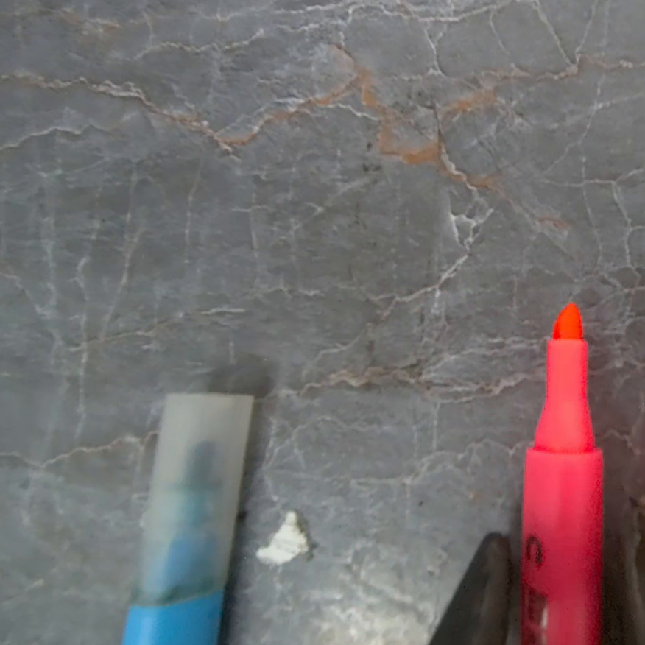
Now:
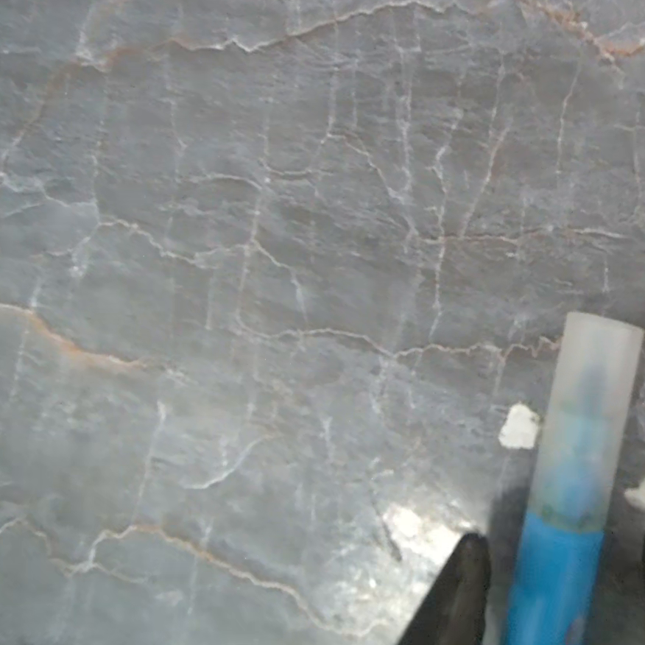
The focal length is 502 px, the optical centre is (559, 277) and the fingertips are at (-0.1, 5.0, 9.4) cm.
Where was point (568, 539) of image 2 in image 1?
[148, 616]
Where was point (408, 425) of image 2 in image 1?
[56, 531]
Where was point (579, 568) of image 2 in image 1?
[165, 641]
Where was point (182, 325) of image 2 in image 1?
out of view
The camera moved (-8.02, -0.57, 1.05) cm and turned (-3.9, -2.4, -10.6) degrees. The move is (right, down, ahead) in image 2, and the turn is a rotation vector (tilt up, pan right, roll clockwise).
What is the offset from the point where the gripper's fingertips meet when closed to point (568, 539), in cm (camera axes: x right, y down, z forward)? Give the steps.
Same point in image 1: (148, 616)
Lens distortion: small
With the camera's turn undone = (148, 616) rotated by (3.9, 2.4, 10.6) degrees = (148, 486)
Disparity in x = 148 - 568 = -420 px
Pixels from centre = 148 - 559 = -411 px
Depth = (focal length * move right - pixels from centre * move ahead) / disparity = (502 * (-8.02) - (-411) * 1.05) / (-420) = (-4026.04 - (-431.55)) / (-420) = -3594.49 / (-420) = 8.6 cm
Right of the camera: about 0.2 cm
Down from the camera: about 4.2 cm
Offset = (right, down, depth) - fingertips = (0.2, 4.2, 8.6) - (-0.1, 5.0, 9.4) = (0.3, -0.8, -0.8) cm
Between the fingers? maybe
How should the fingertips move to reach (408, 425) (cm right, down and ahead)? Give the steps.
Same point in image 1: (56, 531)
Lens distortion: small
With the camera's turn undone = (56, 531) rotated by (3.9, 2.4, 10.6) degrees = (76, 393)
Disparity in x = 76 - 408 = -332 px
Pixels from centre = 76 - 559 = -483 px
Depth = (focal length * move right - pixels from centre * move ahead) / disparity = (502 * (-8.02) - (-483) * 1.05) / (-332) = (-4026.04 - (-507.15)) / (-332) = -3518.89 / (-332) = 10.6 cm
Right of the camera: about -3.2 cm
Down from the camera: about 2.9 cm
Offset = (right, down, depth) - fingertips = (-3.2, 2.9, 10.6) - (-0.1, 5.0, 9.4) = (-3.1, -2.1, 1.2) cm
Between the fingers? no
